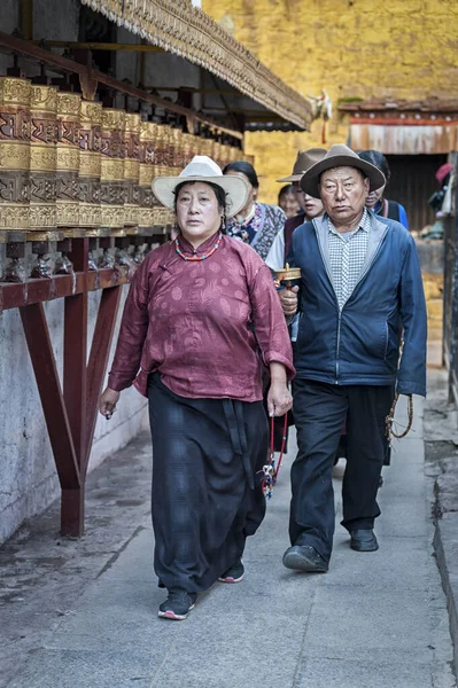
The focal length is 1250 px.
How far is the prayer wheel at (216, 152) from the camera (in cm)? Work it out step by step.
Opposite edges: (210, 141), (220, 167)
True size: about 20.8 cm
Apparent size = sqrt((220 - 210)^2 + (167 - 141)^2) = 28 px
Depth = focal length * true size / apparent size = 1250 * 20.8 / 28 = 928.6 cm
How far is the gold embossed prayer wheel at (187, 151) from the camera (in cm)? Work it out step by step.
Opposite edges: (183, 133), (184, 167)
True size: about 21.1 cm
Apparent size = sqrt((184 - 183)^2 + (167 - 133)^2) = 34 px
Depth = focal length * true size / apparent size = 1250 * 21.1 / 34 = 775.7 cm
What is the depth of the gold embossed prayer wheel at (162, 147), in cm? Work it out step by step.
Opposite edges: (163, 125), (161, 176)
True size: about 28.6 cm
Apparent size = sqrt((163 - 161)^2 + (176 - 125)^2) = 51 px
Depth = focal length * true size / apparent size = 1250 * 28.6 / 51 = 701.0 cm
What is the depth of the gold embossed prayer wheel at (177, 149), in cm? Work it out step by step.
Opposite edges: (177, 128), (177, 174)
True size: about 26.9 cm
Apparent size = 174 - 128 = 46 px
Depth = focal length * true size / apparent size = 1250 * 26.9 / 46 = 731.0 cm
